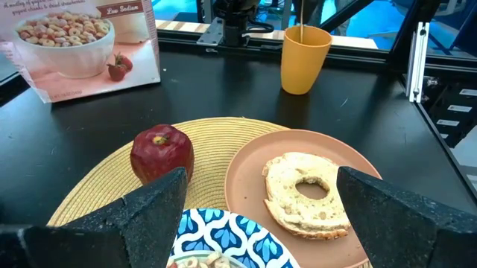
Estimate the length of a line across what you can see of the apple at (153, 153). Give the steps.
Physical span ≈ 6.3 cm
Edge pixels: (129, 154), (193, 152)
Span in pixels = √((193 − 129)² + (154 − 152)²) = 64 px
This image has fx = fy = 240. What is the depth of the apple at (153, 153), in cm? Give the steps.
Depth = focal length × physical span / span in pixels = 240 × 6.3 / 64 = 23.6 cm
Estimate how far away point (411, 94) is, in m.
0.453
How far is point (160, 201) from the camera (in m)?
0.079
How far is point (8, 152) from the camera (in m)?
0.331
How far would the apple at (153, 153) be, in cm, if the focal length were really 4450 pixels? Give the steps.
Depth = focal length × physical span / span in pixels = 4450 × 6.3 / 64 = 438.0 cm
